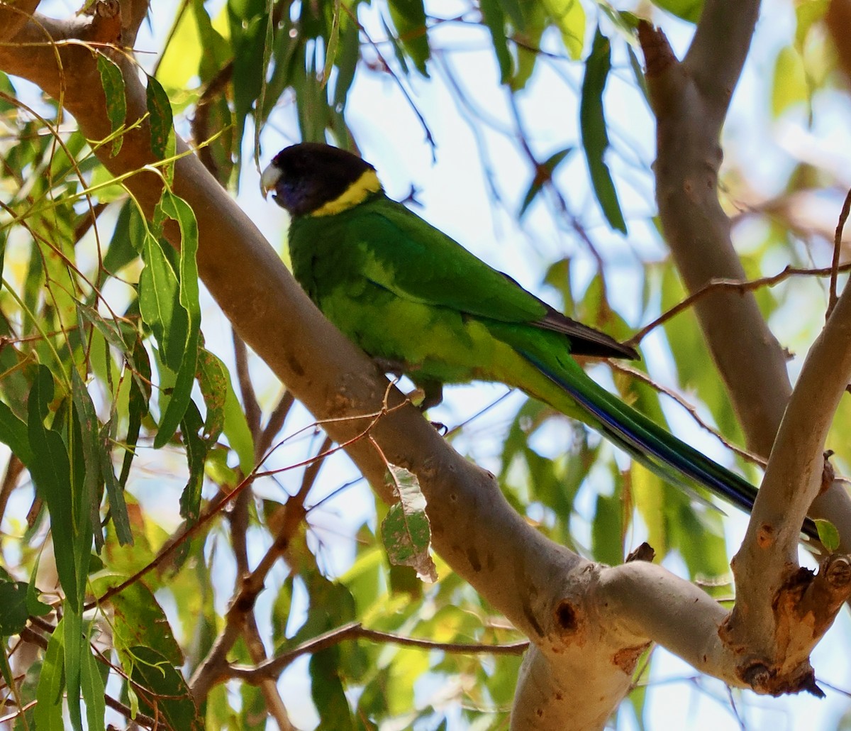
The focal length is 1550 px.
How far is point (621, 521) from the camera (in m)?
0.847
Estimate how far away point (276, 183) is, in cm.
94.4
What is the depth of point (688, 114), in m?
0.821
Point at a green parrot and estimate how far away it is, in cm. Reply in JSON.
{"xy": [457, 309], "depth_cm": 82.9}
